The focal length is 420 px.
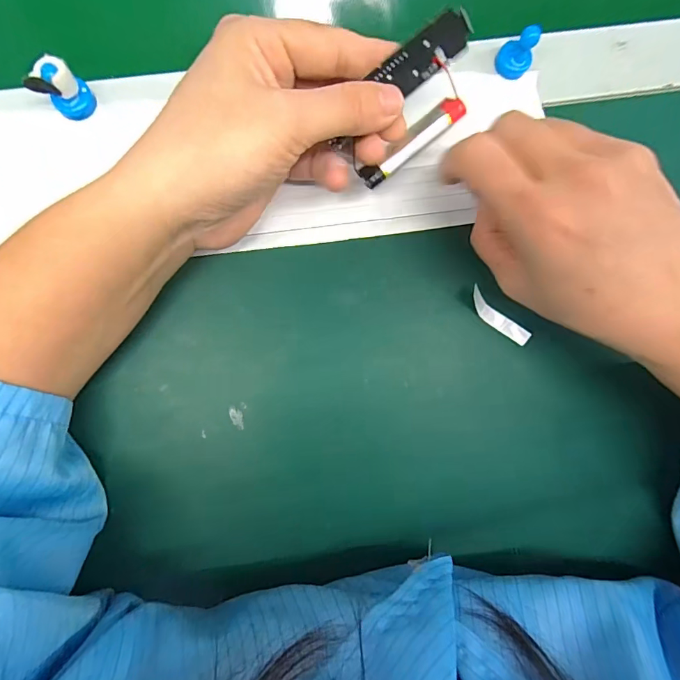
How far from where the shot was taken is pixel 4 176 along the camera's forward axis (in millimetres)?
204

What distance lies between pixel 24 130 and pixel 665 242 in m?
0.289

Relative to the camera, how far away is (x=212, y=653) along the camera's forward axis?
15.5cm

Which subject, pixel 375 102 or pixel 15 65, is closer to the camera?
pixel 375 102

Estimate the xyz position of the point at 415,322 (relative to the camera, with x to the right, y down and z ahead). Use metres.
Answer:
(0.044, -0.010, 0.241)

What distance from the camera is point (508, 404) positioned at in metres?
0.243

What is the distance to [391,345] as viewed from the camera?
24.3cm

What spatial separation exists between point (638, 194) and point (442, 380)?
5.07 inches

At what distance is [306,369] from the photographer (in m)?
0.238

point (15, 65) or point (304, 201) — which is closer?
point (304, 201)

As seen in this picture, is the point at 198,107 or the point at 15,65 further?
the point at 15,65

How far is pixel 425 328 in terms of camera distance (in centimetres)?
24.0

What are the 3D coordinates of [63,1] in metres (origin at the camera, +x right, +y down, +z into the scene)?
(-0.303, -0.371, 0.458)

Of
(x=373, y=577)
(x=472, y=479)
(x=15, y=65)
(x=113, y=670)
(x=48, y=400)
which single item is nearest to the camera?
(x=113, y=670)

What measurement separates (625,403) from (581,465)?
4.3 centimetres

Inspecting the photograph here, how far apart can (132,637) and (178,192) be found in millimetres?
169

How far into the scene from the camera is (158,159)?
5.87 inches

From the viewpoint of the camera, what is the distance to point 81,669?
0.137 meters

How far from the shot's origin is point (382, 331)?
242 millimetres

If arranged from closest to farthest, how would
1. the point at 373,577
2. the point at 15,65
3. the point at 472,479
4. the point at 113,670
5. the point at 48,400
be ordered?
the point at 113,670
the point at 48,400
the point at 373,577
the point at 472,479
the point at 15,65

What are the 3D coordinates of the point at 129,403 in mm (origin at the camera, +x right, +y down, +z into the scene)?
(-105, 32, 209)

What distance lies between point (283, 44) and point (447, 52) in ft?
0.218

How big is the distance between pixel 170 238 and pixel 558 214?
5.89 inches
